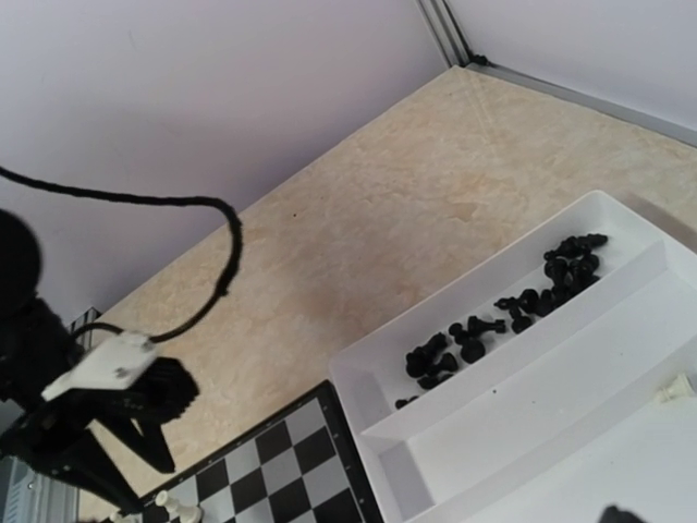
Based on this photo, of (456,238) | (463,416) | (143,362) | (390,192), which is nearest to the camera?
(143,362)

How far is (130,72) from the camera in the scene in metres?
0.742

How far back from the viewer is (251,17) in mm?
764

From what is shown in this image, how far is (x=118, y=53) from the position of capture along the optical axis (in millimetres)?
725

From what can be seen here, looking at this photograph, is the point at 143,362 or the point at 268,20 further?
the point at 268,20

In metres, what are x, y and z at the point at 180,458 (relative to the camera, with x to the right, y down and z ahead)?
(-0.157, 0.189, 0.507)

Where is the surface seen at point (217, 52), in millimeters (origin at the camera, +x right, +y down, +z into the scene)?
(-184, -304, 771)

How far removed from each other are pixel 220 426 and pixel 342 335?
146 mm

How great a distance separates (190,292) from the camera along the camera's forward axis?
0.740m

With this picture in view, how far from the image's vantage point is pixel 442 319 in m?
0.451

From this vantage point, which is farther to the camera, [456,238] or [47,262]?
[47,262]

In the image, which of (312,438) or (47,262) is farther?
(47,262)

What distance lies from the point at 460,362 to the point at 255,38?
0.585m

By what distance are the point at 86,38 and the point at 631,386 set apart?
76.4cm

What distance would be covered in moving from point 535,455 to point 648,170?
0.979ft

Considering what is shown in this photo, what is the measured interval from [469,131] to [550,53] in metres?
0.146

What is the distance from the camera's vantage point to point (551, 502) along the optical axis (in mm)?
307

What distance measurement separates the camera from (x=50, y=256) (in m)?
0.826

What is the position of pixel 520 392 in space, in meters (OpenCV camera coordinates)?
(0.124, 0.092, 0.374)

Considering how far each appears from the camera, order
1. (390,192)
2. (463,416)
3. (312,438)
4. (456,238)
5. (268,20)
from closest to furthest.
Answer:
(463,416)
(312,438)
(456,238)
(390,192)
(268,20)

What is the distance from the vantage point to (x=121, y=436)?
0.378m

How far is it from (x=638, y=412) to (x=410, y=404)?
0.152 metres

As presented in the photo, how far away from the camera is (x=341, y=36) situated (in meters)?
0.821
